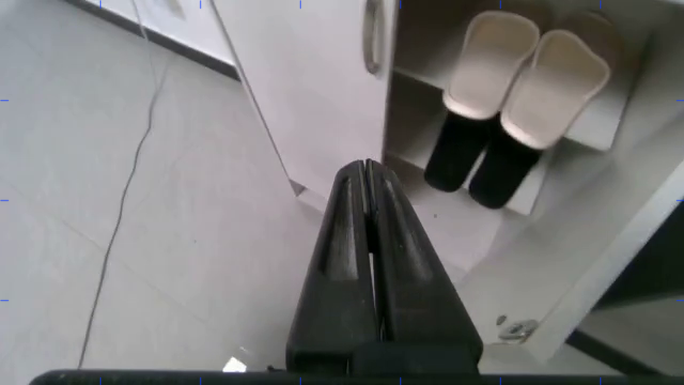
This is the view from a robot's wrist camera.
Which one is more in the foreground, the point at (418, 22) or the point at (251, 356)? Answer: the point at (418, 22)
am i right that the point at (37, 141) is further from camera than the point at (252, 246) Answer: yes
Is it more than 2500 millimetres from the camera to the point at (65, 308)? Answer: no
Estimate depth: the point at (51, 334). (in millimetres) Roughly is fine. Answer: about 1016 millimetres
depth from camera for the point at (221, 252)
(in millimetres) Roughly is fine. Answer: about 1099 millimetres
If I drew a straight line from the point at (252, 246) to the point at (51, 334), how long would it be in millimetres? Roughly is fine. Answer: about 626 millimetres
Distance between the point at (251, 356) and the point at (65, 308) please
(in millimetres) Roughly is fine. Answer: about 600 millimetres
